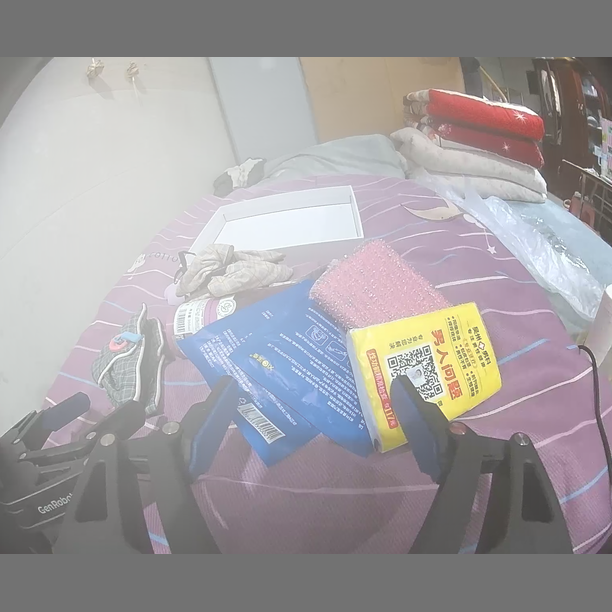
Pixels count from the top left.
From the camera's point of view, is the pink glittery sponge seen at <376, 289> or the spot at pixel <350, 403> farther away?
the pink glittery sponge seen at <376, 289>
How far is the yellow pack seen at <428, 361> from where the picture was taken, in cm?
12.1 centimetres
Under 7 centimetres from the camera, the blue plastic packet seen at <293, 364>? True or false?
false
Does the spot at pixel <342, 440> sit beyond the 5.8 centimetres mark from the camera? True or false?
true
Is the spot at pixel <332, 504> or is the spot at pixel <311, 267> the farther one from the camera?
the spot at pixel <311, 267>
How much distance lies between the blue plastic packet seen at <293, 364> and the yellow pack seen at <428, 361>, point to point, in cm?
7.7 centimetres
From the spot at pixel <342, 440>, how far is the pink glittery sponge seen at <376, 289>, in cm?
9.8 centimetres
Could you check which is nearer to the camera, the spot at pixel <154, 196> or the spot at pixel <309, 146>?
the spot at pixel <154, 196>
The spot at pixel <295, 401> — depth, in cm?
12.6 centimetres
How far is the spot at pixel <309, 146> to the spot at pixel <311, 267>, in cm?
101.5 centimetres
